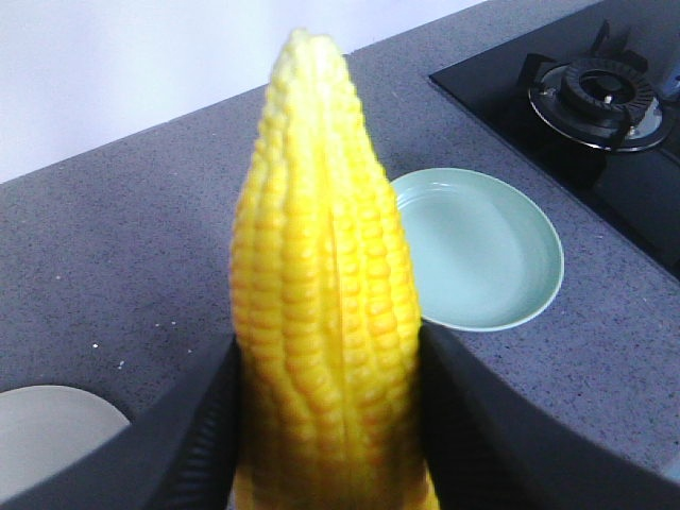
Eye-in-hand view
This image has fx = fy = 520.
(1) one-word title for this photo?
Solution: Corn
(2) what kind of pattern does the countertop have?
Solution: It's dark grey with fine speckles all over.
(3) Which is closer: the spot at pixel 340,356, the spot at pixel 73,478?
Solution: The spot at pixel 73,478
(4) What's the depth to the burner @ 600,90?
Solution: Approximately 65.2 cm
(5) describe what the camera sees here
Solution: A yellow corn cob is held up close to the camera over a kitchen counter, with a pale green round dish, a whitish round item and a black gas hob around it.
(6) The spot at pixel 210,273 or the spot at pixel 362,46, which one's closer?
Solution: The spot at pixel 210,273
(7) Distance of the spot at pixel 244,73 from the lens?
Solution: Approximately 65.8 cm
